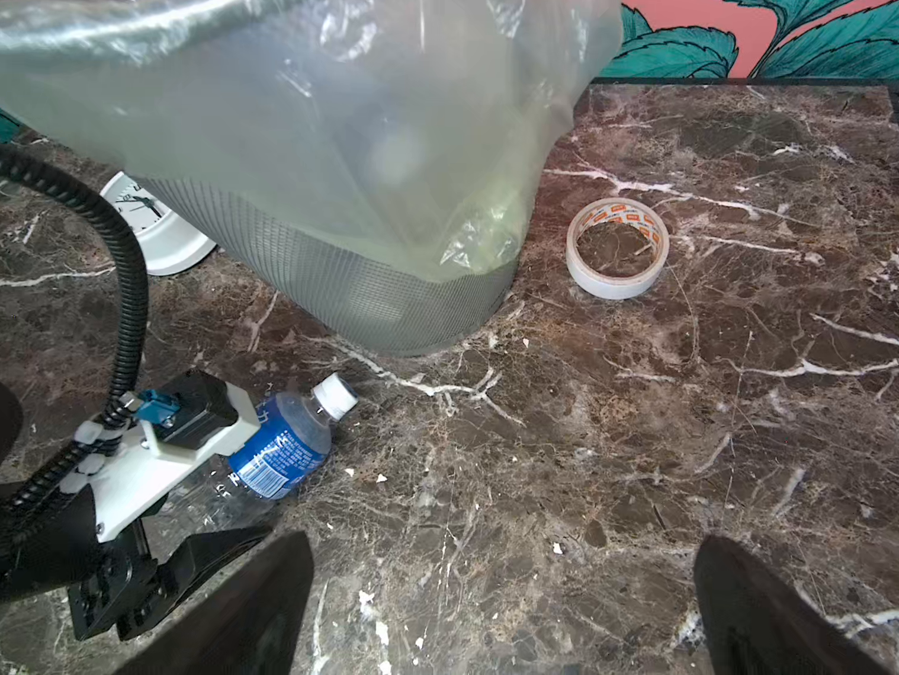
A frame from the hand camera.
Input: Project the fingertip-to-white tape roll @ x=629, y=211 vector onto the approach axis: how long is it?
Output: 13.0 in
Input: Is the blue-labelled bottle @ x=225, y=498 at a distance of less than 5.7 in from the tips of the gripper fingers? Write 1 for yes and 0 for no.
Output: 0
Input: Left or right of the gripper: the white tape roll @ x=629, y=211?
Output: right
